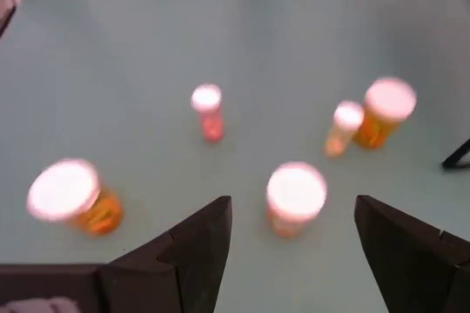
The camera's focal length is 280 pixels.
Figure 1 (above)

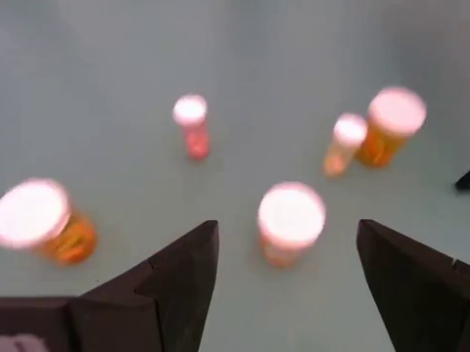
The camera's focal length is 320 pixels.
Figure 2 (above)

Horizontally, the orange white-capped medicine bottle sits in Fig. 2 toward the left.
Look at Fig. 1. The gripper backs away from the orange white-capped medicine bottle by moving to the right.
